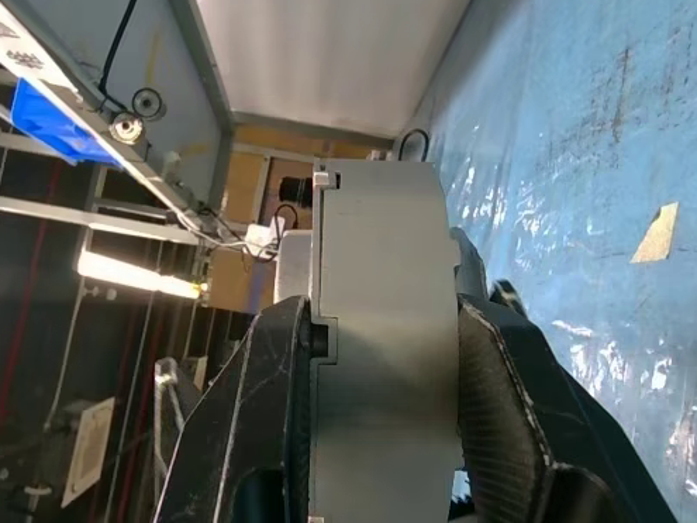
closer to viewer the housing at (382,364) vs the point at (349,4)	The housing at (382,364)
